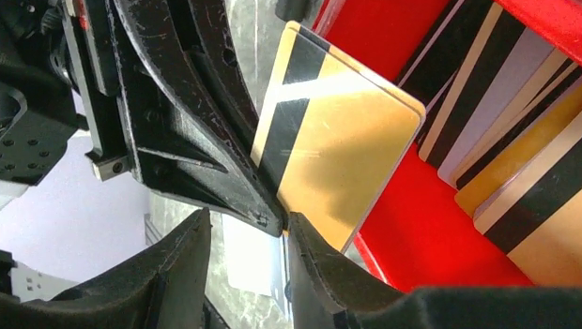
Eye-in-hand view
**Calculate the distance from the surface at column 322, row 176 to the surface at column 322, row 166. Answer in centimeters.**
0.4cm

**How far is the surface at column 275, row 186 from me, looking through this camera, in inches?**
6.7in

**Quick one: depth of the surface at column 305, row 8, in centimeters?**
32.0cm

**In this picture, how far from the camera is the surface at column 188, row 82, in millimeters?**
171mm

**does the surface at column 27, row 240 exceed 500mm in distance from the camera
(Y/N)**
Y

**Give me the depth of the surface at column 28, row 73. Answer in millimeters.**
234mm

